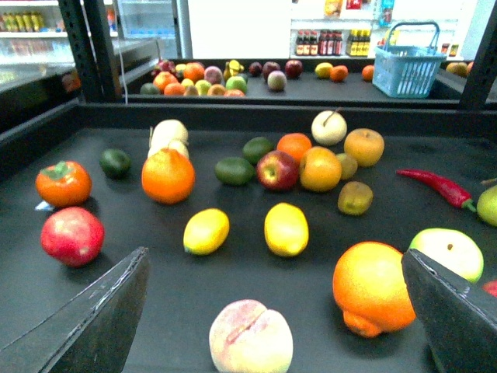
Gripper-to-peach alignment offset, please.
Left 1cm, then down 18cm.

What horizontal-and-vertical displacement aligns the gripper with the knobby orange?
Right 12cm, then down 18cm.

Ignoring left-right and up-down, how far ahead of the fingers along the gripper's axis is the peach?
10cm.

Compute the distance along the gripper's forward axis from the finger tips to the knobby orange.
15cm.

